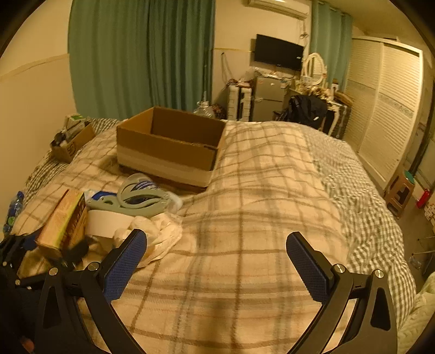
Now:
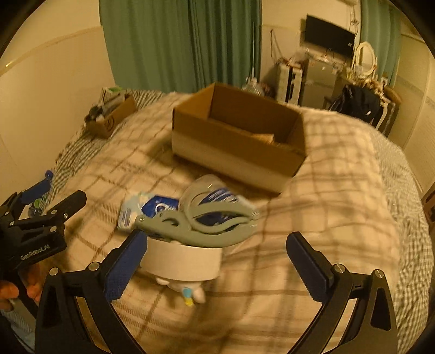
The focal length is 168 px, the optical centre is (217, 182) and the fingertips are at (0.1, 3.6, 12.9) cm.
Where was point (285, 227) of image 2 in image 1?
[202, 209]
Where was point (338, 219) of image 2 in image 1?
[256, 199]
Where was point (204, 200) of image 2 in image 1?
[133, 189]
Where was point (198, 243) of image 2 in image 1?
[121, 212]
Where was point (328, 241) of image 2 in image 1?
[234, 212]
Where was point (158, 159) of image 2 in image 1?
[107, 171]
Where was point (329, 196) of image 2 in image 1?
[250, 183]
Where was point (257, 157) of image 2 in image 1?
[177, 157]
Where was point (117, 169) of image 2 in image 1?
[75, 178]
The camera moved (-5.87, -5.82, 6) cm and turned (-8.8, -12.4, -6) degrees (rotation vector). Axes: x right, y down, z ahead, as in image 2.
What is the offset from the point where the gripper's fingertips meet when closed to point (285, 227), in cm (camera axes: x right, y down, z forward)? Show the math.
Same point in image 1: (202, 209)
Lens distortion: too large to triangulate
Estimated depth ≈ 20.8 cm
Right of the camera ≈ 9.3 cm
Down from the camera ≈ 6.0 cm
From the fingertips = (right, down, depth) − fingertips = (9.3, 6.0, 20.8) − (0.1, 3.6, 12.9) = (9.2, 2.4, 7.9) cm
Between the fingers? no
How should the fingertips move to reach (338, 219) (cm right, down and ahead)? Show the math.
Same point in image 1: (256, 199)
Lens distortion: too large to triangulate
Estimated depth ≈ 19.3 cm
Right of the camera ≈ 17.7 cm
Down from the camera ≈ 5.4 cm
From the fingertips = (right, down, depth) − fingertips = (17.7, 5.4, 19.3) − (0.1, 3.6, 12.9) = (17.6, 1.8, 6.4) cm
Between the fingers? no
